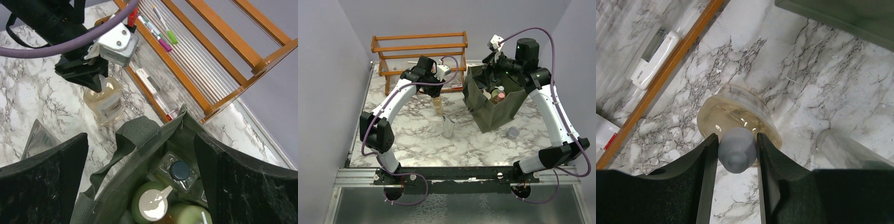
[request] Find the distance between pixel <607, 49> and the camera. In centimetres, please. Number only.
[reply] 29.4
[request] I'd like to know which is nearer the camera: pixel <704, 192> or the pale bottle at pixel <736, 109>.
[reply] pixel <704, 192>
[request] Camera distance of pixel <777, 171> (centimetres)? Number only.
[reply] 7.3
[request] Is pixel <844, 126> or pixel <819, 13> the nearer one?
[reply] pixel <819, 13>
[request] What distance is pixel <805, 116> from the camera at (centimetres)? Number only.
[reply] 31.8
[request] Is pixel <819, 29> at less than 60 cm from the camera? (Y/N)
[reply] Y
